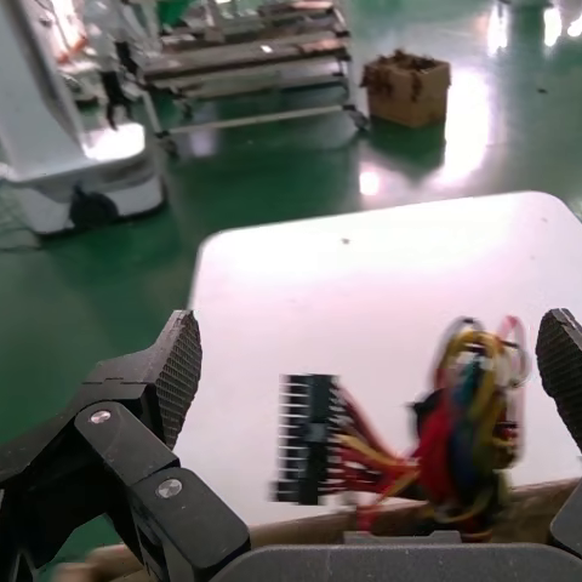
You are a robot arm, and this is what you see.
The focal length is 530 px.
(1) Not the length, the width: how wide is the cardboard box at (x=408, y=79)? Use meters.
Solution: 0.476m.
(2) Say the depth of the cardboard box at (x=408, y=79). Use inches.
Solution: 104.9in.
